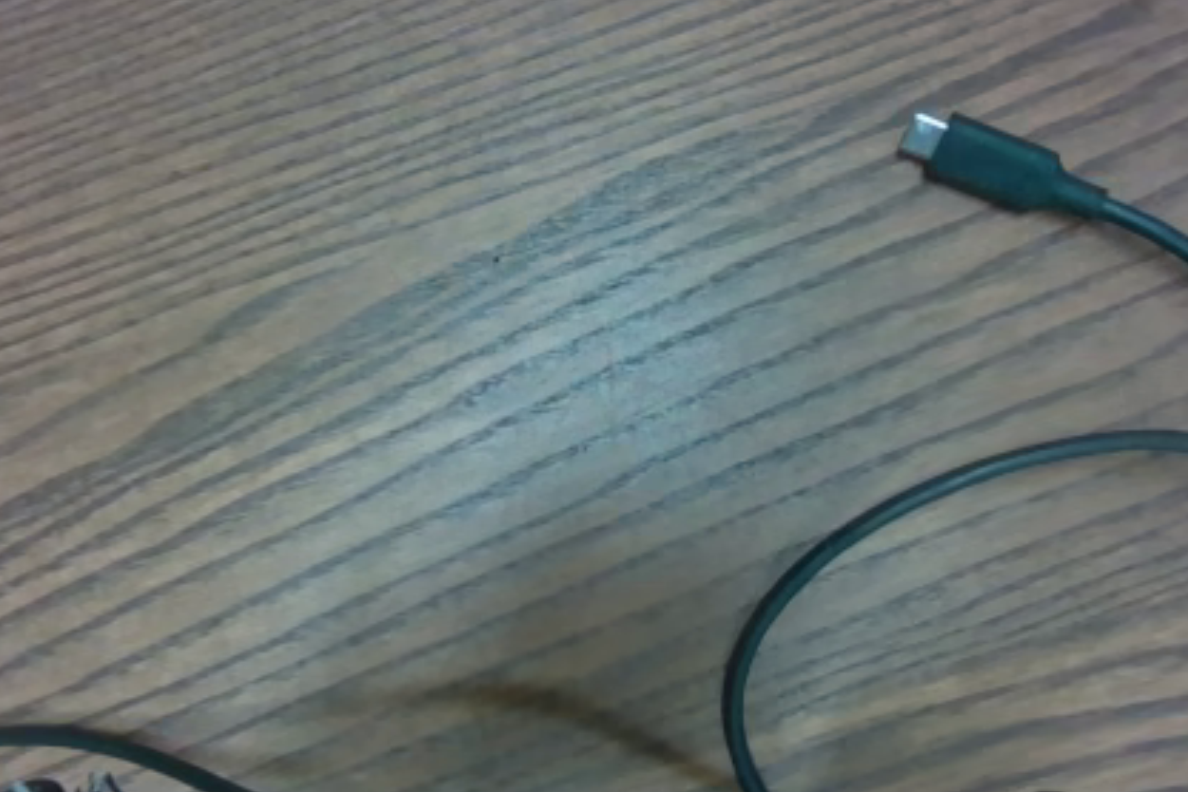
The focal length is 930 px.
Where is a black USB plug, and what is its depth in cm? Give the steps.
Position in the image: (1001, 169)
Opposite edges: (905, 131), (1100, 206)
Size in pixels = √((1100 - 905)² + (206 - 131)²) = 209 px
Physical size ≈ 4.1 cm
Distance from the camera = focal length × physical size / size in pixels = 930 × 4.1 / 209 = 18.2 cm
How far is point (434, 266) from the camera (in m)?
0.196
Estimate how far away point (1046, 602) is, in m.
0.187
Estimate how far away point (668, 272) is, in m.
0.194
